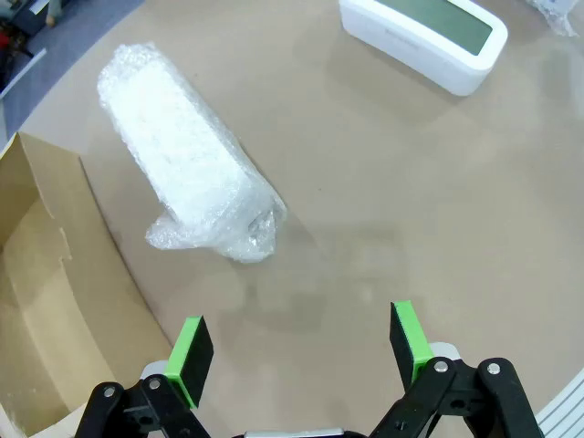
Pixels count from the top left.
What's the range from the camera to the open cardboard box at (36, 301)? Answer in cm. Roughly is fine. Just the number.
=> 29
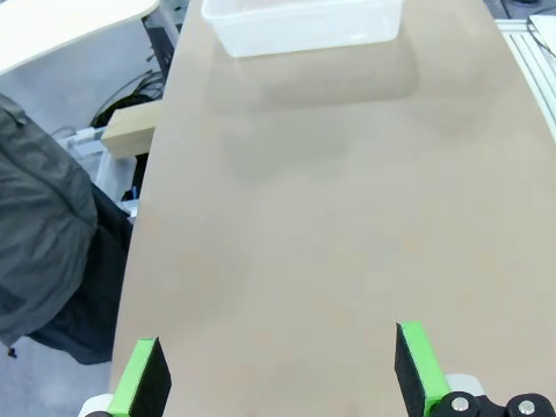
What's the range from the camera to the point at (464, 55)? Answer in cm. Roughly is fine. Just the number.
=> 61
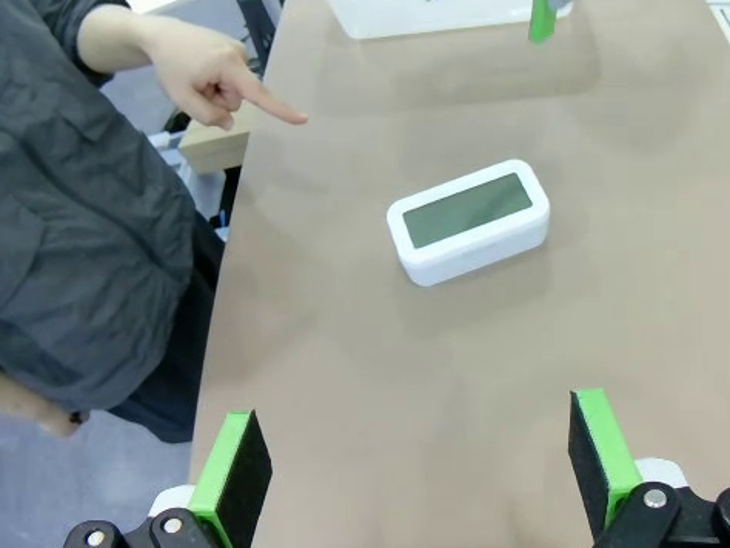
What's the range from the camera to the bare clock at (468, 217)? Answer in cm. Roughly is fine. Just the number.
=> 47
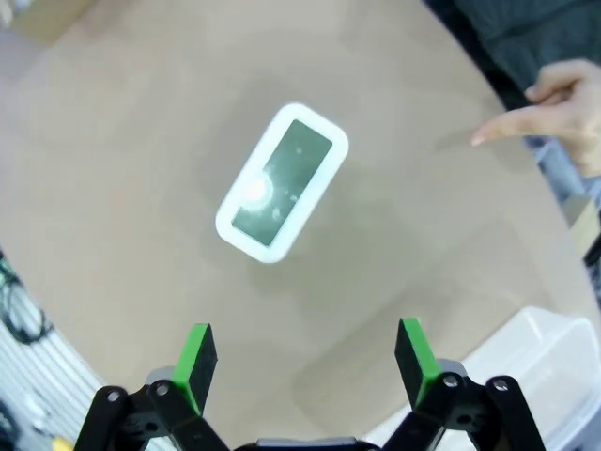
What's the range from the camera to the bare clock at (282, 181)? Answer in cm. Roughly is fine. Just the number.
=> 29
